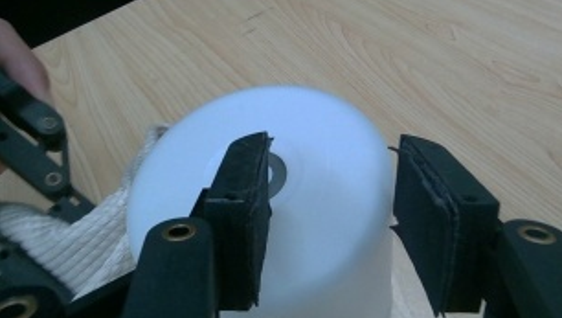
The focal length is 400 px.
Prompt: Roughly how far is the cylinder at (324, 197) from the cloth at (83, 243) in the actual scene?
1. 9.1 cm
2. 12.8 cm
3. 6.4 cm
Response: 1

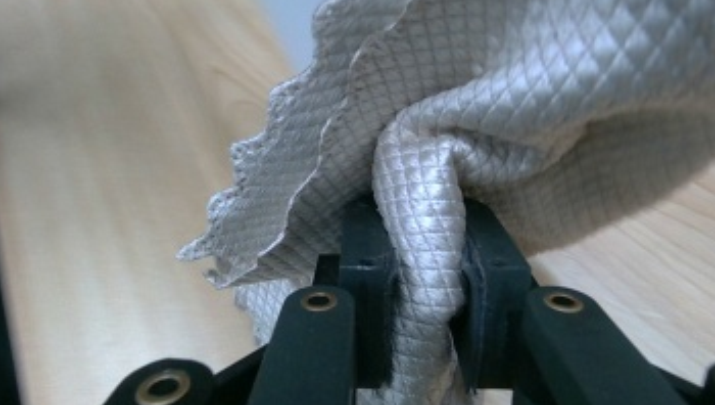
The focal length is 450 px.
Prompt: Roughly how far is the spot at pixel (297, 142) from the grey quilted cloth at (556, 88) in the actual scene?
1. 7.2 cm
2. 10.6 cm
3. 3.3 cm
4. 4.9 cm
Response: 4

